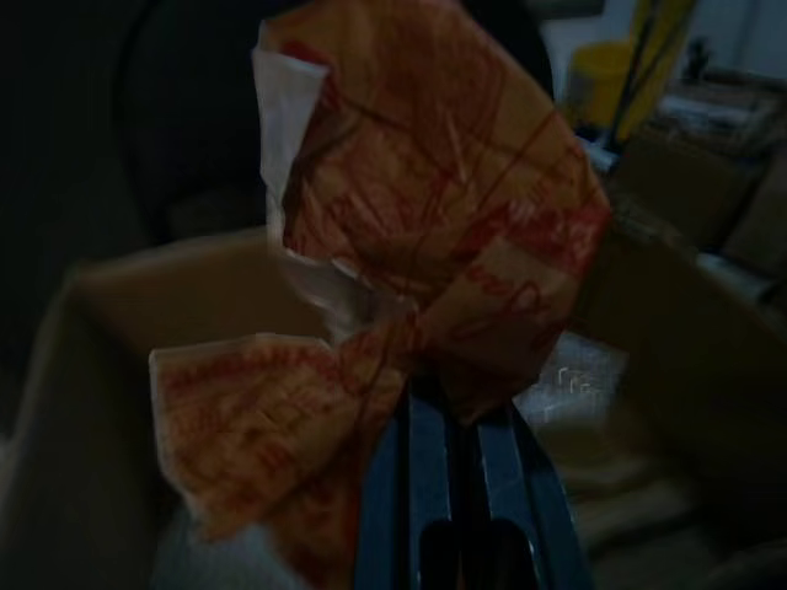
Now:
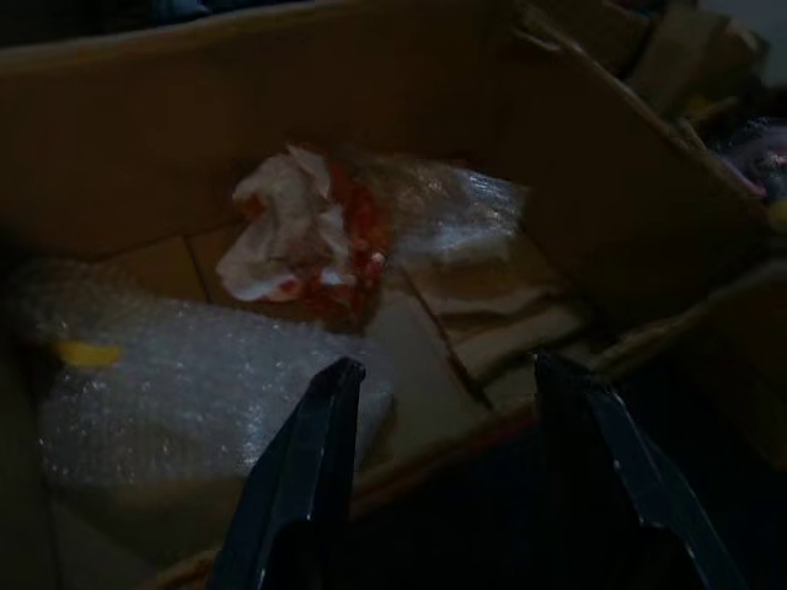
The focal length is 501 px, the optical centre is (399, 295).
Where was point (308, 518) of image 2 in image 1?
on the gripper
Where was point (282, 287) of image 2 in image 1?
hidden
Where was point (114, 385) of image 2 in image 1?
hidden
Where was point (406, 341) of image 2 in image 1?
hidden
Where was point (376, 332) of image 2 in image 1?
hidden
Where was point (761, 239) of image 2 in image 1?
out of view
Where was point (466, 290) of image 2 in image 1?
[563, 456]
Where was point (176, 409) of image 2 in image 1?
hidden
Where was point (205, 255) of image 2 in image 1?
hidden
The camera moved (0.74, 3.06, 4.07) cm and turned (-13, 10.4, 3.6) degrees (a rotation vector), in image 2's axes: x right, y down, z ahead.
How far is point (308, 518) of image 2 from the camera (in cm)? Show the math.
Match in image 1: it moves with the camera, so can't triangulate
Estimated depth ≈ 6.4 cm
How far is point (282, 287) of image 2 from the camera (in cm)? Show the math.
Match in image 1: hidden, so can't triangulate
Estimated depth ≈ 34.6 cm
